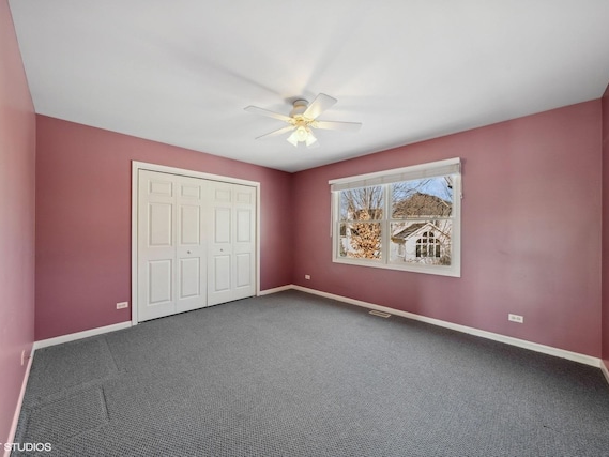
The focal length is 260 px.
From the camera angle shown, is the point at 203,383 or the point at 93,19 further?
the point at 203,383

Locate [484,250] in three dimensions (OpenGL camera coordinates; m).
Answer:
(2.10, -0.26, -3.05)

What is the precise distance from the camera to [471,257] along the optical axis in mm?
3149

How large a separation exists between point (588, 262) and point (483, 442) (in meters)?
2.05

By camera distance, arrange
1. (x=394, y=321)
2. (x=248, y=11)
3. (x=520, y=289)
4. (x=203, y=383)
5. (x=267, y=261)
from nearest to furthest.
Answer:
(x=248, y=11) → (x=203, y=383) → (x=520, y=289) → (x=394, y=321) → (x=267, y=261)

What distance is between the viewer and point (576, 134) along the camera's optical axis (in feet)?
8.21

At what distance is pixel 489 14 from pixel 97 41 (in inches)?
95.8

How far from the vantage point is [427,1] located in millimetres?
1423

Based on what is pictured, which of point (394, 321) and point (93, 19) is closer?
point (93, 19)

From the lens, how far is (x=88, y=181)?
10.1 ft

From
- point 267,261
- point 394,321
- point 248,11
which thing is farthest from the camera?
point 267,261

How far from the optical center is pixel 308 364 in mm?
2460

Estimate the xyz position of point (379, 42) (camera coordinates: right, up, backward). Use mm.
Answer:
(489, 1212, -1706)

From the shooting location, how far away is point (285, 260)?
17.5 ft

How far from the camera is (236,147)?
3.83m

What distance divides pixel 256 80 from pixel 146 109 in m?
1.33

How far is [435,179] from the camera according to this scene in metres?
3.51

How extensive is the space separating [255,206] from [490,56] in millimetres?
3808

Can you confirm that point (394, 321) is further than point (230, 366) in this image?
Yes

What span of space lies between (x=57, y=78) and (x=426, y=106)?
3.25m

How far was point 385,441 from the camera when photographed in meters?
1.58

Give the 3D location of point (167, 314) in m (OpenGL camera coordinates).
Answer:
(-1.94, -1.22, -3.72)

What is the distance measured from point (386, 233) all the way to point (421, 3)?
2.98 m
